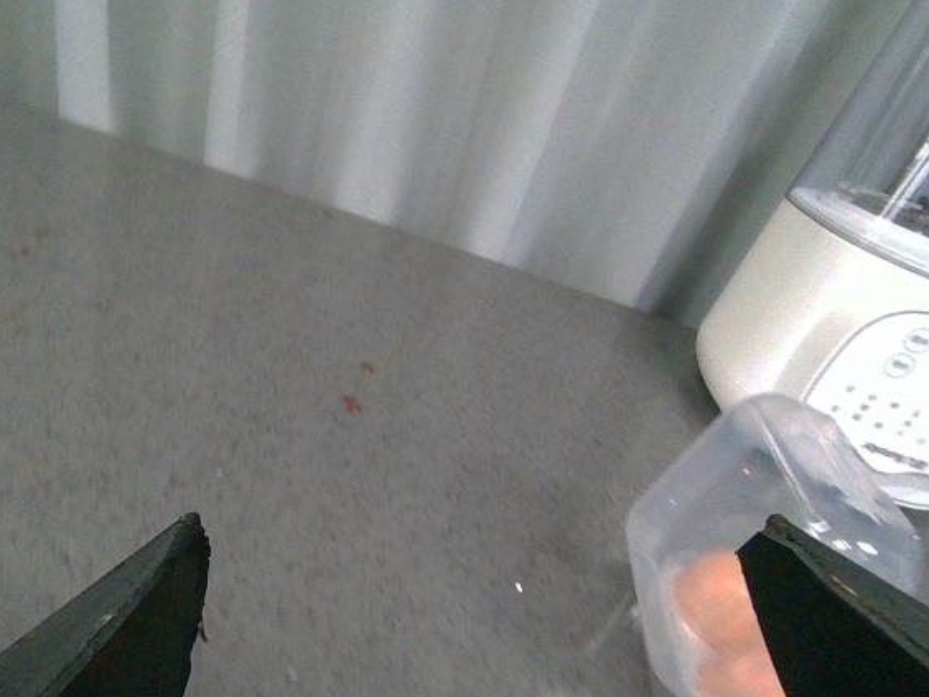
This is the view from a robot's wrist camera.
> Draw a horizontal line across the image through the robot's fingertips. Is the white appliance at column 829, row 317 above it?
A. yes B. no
A.
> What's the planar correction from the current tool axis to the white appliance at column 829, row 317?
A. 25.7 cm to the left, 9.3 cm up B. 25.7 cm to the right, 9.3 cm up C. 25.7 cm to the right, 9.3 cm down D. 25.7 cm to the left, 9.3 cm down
C.
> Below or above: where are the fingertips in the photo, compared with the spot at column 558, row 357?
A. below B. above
A.
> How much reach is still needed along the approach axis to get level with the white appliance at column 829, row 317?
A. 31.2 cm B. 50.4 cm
A.
